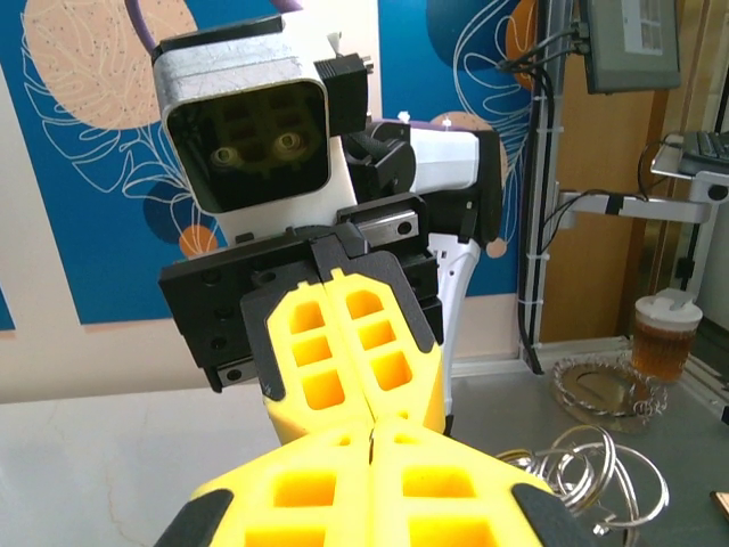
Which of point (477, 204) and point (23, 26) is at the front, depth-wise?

point (477, 204)

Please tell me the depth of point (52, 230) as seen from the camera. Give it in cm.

71.7 centimeters

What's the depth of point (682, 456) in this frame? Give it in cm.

58.9 centimeters

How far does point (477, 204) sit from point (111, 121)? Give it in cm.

55.4 centimeters

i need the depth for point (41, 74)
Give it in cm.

63.5 centimeters

